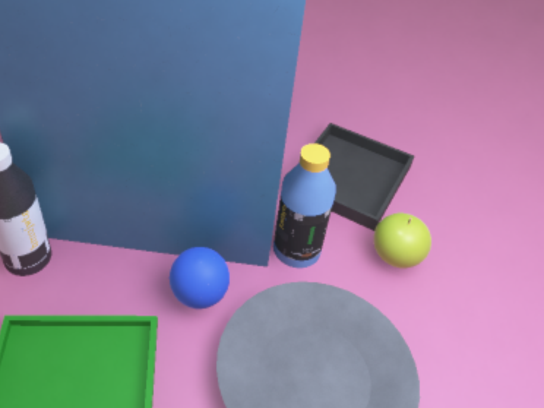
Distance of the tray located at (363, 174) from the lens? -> About 81.8 cm
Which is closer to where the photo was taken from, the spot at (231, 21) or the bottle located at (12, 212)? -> The spot at (231, 21)
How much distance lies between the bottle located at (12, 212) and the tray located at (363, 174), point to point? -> About 46.4 cm
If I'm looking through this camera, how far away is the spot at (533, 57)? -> About 106.1 cm
